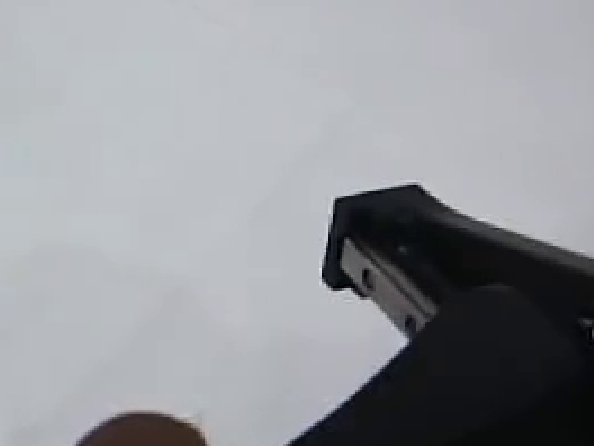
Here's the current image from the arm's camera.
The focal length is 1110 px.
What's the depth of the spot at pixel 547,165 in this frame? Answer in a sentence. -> I'd estimate 66.6 cm.
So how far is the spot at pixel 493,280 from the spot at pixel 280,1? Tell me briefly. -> Roughly 52.2 cm in a straight line.
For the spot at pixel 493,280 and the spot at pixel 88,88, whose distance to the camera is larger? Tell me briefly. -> The spot at pixel 88,88, by depth.
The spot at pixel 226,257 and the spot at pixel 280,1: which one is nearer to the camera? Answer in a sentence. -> That would be the spot at pixel 226,257.
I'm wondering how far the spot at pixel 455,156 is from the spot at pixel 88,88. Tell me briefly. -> Best guess: 22.3 cm.
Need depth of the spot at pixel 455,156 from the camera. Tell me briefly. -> Somewhere near 67.8 cm.
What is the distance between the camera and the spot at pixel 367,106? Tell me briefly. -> Maybe 68.9 cm.
